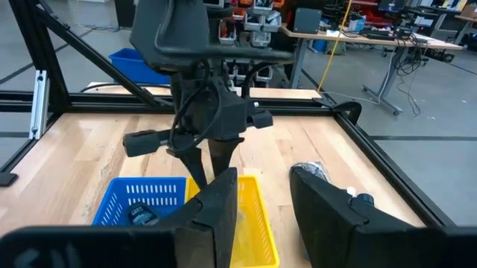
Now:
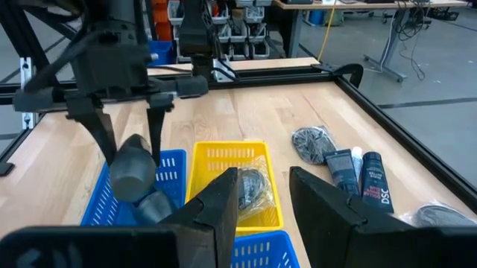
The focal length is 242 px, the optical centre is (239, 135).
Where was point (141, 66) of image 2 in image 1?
moved
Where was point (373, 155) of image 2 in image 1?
[366, 198]
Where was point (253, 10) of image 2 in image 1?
[259, 35]
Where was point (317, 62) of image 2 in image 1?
[319, 94]
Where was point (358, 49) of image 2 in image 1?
[357, 79]
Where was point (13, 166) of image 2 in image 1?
[16, 177]
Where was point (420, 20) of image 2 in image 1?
[418, 57]
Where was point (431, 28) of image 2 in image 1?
[429, 66]
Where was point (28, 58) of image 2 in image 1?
[44, 71]
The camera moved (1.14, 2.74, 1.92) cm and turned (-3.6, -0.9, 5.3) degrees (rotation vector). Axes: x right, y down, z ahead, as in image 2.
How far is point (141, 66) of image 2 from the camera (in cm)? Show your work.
Same point in image 1: it moved, so can't triangulate
Estimated depth ~ 21.3 cm
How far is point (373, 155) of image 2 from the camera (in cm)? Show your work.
Same point in image 1: (366, 198)
Lens distortion: small
Without the rotation = (366, 198) rotated by (3.6, 0.9, -5.3) degrees = (374, 170)
Parallax in y = 170 - 155 = 15 px
Pixels from centre = 170 - 135 = 35 px
Depth = (focal length * move down - pixels from centre * move ahead) / parallax = (242 * 2.74 - 35 * 1.92) / 15 = (663.08 - 67.2) / 15 = 595.88 / 15 = 39.7 cm
